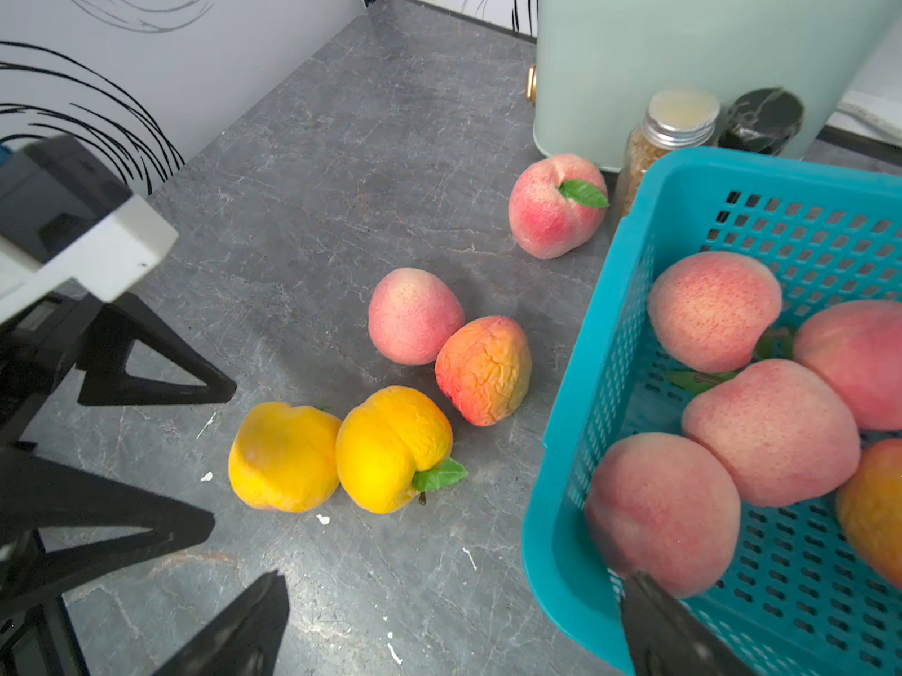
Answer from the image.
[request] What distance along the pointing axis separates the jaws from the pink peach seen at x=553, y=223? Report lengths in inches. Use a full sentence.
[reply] For the fingertips to be even with the pink peach seen at x=553, y=223, the arm must advance 9.2 inches.
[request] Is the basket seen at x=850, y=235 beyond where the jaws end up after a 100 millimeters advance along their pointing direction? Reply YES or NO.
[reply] YES
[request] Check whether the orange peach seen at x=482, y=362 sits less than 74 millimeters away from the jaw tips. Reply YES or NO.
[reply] NO
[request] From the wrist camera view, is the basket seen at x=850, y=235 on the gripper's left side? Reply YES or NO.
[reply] NO
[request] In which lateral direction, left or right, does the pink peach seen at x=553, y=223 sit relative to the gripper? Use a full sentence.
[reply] The lateral correction needed for the pink peach seen at x=553, y=223 is to the right.
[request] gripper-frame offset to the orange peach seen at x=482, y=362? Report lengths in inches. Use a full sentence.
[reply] Measured from the fingertips in the gripper's frame, the orange peach seen at x=482, y=362 lies 0.7 inches right, 1.5 inches down and 6.0 inches forward.
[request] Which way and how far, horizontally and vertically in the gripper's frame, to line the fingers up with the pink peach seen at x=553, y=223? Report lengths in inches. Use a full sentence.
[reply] The sideways and vertical offset from the gripper's axis to the pink peach seen at x=553, y=223 is 2.9 inches right and 1.2 inches up.
